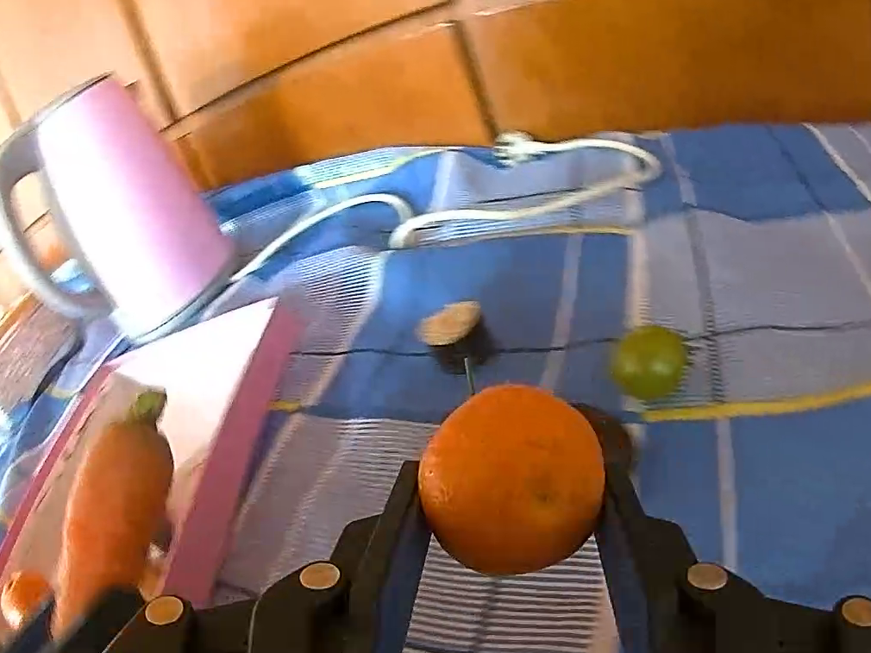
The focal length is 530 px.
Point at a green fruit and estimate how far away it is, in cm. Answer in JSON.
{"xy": [648, 361], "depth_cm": 21.1}
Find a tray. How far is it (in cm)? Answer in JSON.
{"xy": [239, 422], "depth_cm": 24.3}
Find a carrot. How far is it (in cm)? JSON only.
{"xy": [114, 508], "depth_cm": 11.4}
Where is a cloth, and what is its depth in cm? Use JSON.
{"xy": [868, 508], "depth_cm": 14.9}
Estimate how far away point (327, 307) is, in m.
0.353
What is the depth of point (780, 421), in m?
0.194
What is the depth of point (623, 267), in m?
0.305
